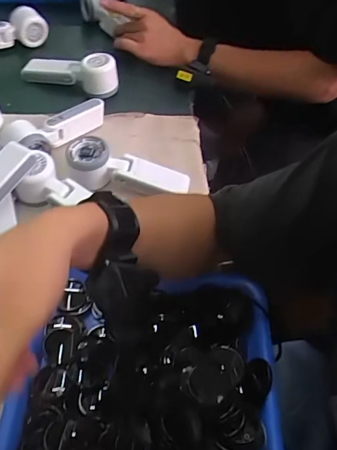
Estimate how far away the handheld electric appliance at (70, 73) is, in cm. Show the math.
Endpoints: (21, 70), (118, 84)
Real size ≈ 17.2 cm
Size in pixels = √((118 − 21)² + (84 − 70)²) = 98 px
Focal length ≈ 420 px
Distance from the camera = focal length × real size / size in pixels = 420 × 17.2 / 98 = 73.7 cm
